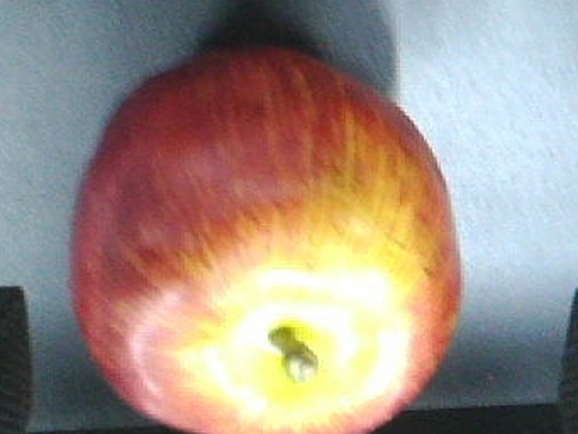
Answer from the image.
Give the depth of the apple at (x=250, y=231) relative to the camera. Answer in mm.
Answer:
137 millimeters
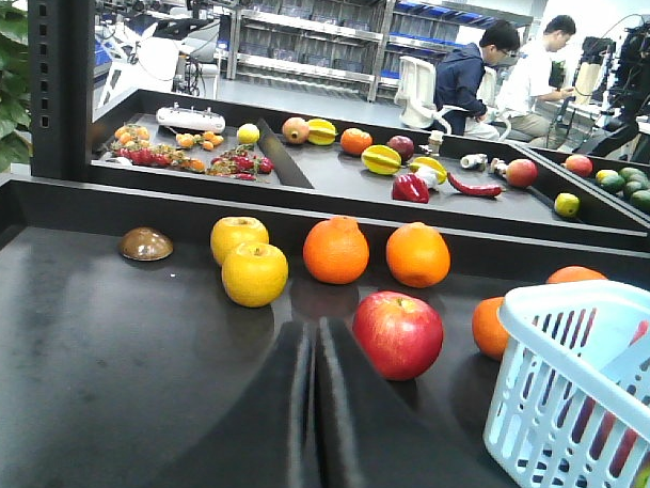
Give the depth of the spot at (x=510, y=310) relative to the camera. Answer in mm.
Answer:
448 millimeters
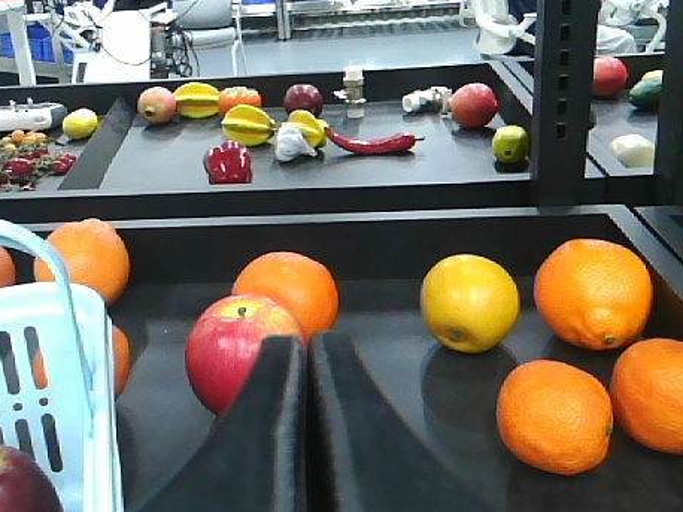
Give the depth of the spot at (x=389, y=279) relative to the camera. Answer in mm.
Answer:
816 millimeters
